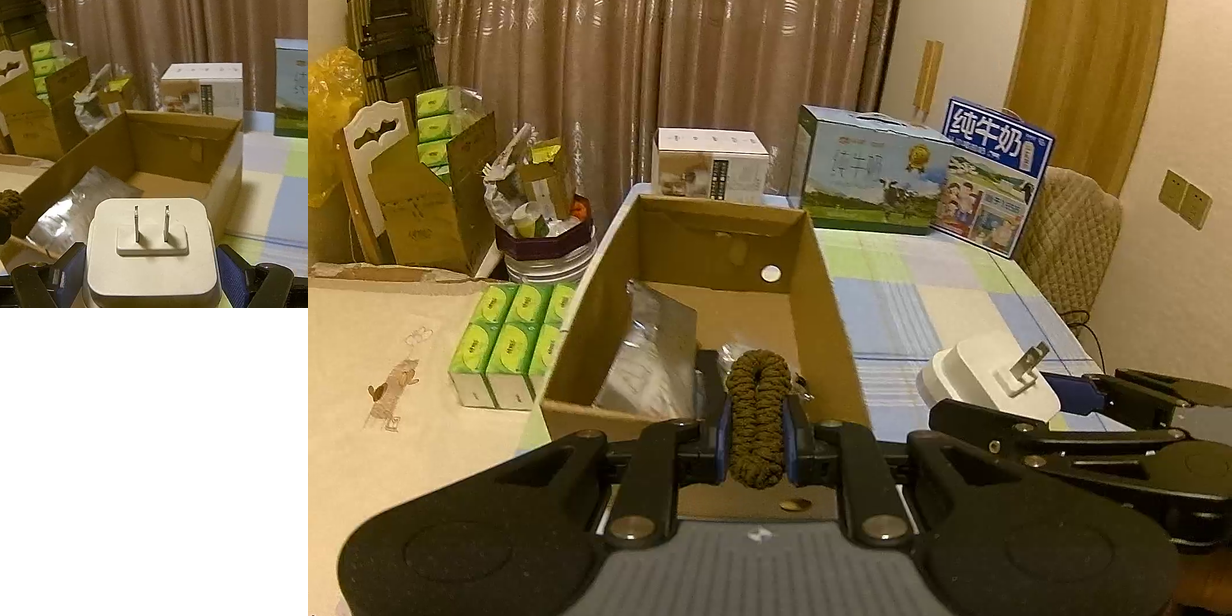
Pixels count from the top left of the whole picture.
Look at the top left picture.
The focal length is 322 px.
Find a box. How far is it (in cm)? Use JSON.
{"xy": [221, 173], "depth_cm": 37.4}
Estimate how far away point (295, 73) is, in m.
0.59
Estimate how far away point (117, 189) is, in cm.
44.1
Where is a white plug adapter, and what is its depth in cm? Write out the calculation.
Location: (151, 263)
Endpoints: (85, 265), (217, 263)
Span in pixels = sqrt((217 - 85)^2 + (265 - 263)^2) = 132 px
Actual span: about 4.9 cm
Distance from the camera = focal length * actual span / span in pixels = 322 * 4.9 / 132 = 12.0 cm
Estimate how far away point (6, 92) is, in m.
1.27
